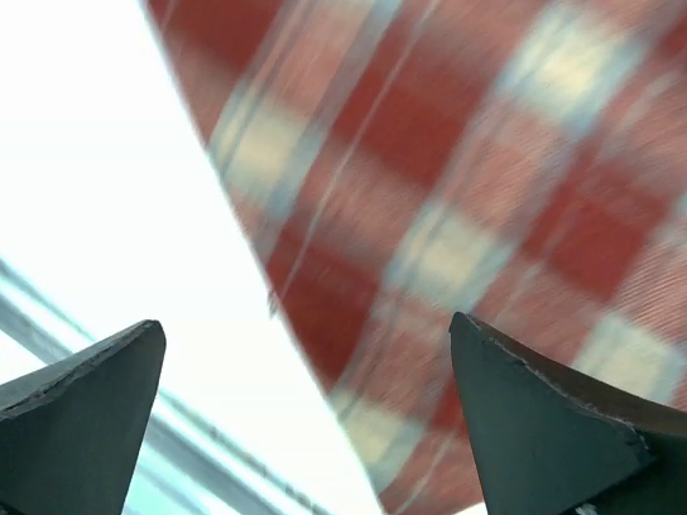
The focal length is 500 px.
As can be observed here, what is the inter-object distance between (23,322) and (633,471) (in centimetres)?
28.2

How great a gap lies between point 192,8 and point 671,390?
27.7 cm

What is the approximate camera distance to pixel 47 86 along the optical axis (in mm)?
227

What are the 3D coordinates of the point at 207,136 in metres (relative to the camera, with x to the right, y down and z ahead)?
(-0.062, -0.055, 0.227)

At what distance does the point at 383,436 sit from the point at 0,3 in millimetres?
271

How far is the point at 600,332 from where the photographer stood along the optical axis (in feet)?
0.762

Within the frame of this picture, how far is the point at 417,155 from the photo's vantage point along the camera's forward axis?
22.0 cm

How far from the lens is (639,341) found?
9.13 inches

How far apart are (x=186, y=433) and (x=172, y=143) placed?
0.498ft

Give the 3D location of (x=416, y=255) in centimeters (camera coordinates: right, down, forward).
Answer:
(3.3, -0.1, 23.1)

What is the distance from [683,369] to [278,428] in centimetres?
19.5

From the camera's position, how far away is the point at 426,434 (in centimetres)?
23.7

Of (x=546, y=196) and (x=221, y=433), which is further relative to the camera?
(x=221, y=433)

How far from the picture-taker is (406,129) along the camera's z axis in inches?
8.57

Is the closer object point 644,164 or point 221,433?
point 644,164

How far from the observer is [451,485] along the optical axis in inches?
9.38

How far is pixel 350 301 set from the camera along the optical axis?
0.768 ft

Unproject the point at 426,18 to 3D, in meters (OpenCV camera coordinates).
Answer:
(0.034, -0.099, 0.208)

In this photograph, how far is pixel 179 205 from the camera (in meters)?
0.235

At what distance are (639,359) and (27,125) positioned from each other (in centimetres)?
30.9
